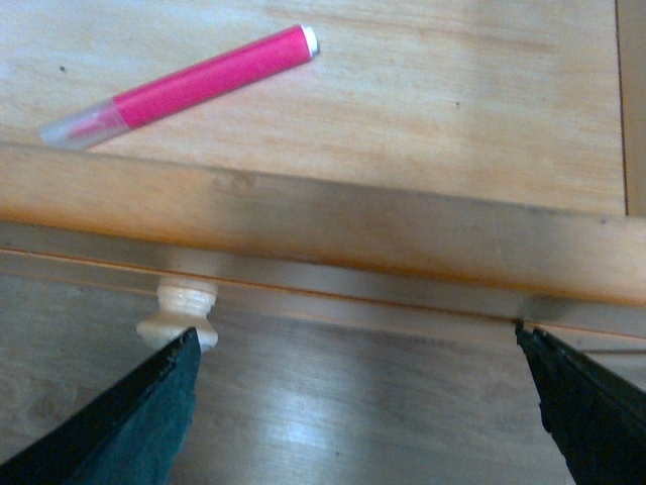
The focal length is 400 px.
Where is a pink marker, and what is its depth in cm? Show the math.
Location: (290, 47)
Opposite edges: (46, 143), (315, 38)
Size in pixels = √((315 - 46)² + (143 - 38)²) = 289 px
Physical size ≈ 13.0 cm
Depth = focal length · physical size / size in pixels = 400 · 13.0 / 289 = 18.0 cm
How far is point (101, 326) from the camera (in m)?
0.451
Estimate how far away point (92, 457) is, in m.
0.060
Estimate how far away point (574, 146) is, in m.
0.176
